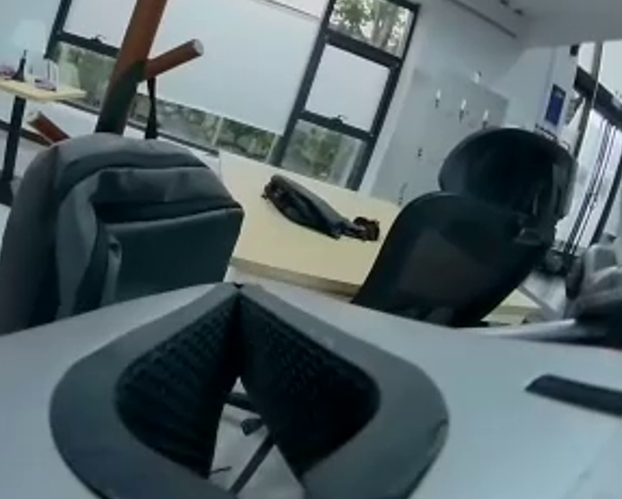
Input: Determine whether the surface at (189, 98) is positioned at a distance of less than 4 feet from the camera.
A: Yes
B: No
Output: B: No
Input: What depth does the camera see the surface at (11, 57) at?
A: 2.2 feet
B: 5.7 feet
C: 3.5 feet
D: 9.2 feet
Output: B: 5.7 feet
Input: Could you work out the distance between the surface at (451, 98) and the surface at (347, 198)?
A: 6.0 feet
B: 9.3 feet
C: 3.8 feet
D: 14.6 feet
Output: A: 6.0 feet
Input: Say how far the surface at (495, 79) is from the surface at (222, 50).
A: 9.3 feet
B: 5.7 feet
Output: A: 9.3 feet
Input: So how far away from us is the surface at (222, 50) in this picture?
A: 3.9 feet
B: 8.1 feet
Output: B: 8.1 feet
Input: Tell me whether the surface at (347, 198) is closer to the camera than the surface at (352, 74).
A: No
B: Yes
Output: B: Yes
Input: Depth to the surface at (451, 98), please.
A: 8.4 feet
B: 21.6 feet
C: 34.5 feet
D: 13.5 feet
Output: A: 8.4 feet
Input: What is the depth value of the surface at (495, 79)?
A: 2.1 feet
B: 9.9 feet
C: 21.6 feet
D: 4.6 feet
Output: B: 9.9 feet
